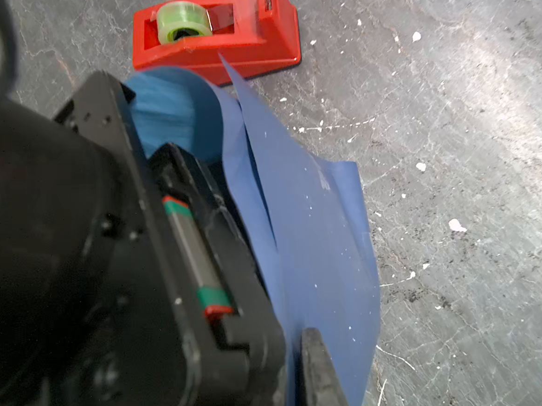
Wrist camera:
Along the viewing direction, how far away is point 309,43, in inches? 12 inches
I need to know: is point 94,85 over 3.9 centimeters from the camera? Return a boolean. True
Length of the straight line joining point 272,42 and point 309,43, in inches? 2 inches
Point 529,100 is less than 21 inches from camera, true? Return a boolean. True
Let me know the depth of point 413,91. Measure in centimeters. 26 centimeters
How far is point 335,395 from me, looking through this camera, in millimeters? 70 millimeters
